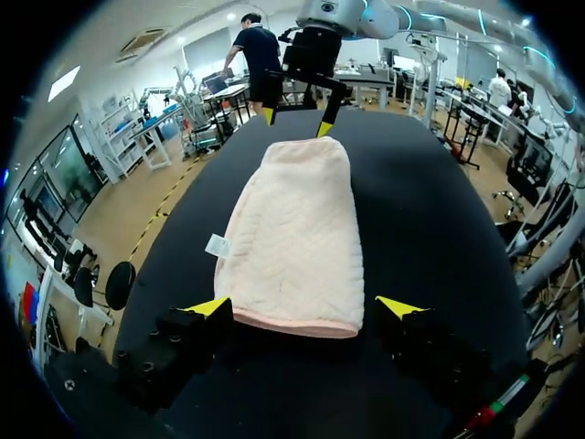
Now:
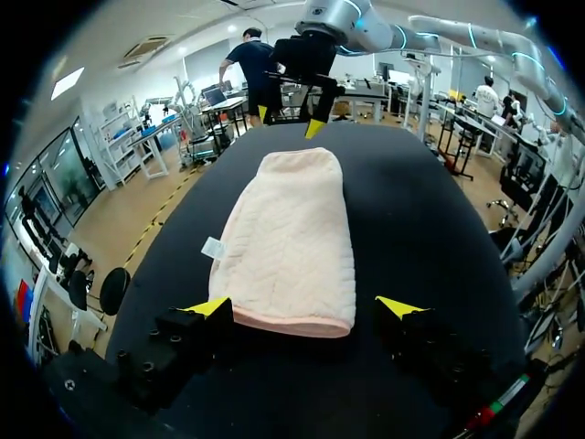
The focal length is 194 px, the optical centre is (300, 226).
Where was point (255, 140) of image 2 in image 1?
[259, 128]
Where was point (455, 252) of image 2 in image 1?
[464, 250]
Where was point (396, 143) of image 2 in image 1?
[403, 131]
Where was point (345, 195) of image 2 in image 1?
[352, 187]
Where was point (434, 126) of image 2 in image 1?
[440, 113]
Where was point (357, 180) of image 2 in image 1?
[365, 171]
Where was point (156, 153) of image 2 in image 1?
[158, 143]
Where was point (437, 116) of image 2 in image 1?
[443, 103]
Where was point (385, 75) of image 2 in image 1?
[389, 60]
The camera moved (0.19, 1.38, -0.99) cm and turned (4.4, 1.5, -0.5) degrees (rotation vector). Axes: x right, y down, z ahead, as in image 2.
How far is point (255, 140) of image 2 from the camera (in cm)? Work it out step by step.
In image 1: (259, 128)
Lens distortion: too large to triangulate
Depth by eye ≈ 60.2 cm
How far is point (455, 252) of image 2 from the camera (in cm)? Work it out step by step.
In image 1: (464, 250)
Lens distortion: too large to triangulate
Depth by eye ≈ 23.4 cm
